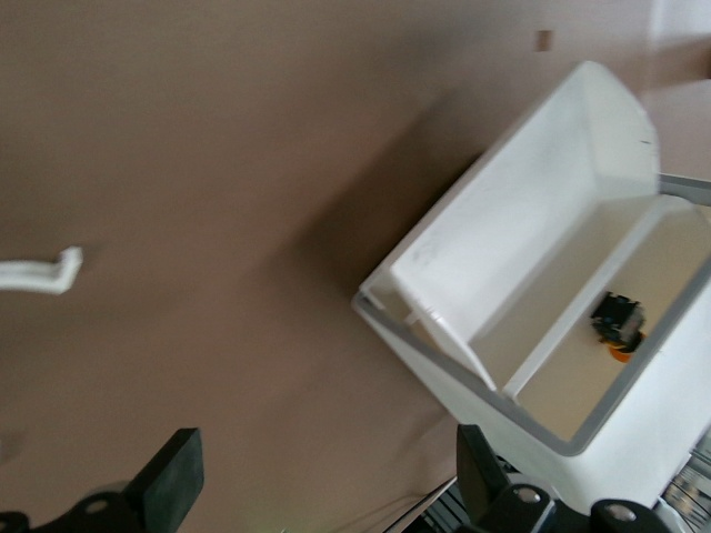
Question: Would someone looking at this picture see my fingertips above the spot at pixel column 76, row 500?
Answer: Yes.

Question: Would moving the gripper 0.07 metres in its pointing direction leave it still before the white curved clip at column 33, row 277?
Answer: Yes.

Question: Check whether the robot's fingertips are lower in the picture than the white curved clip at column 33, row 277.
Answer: Yes.

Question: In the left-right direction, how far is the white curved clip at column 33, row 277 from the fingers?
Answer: About 0.222 metres to the left, I think.

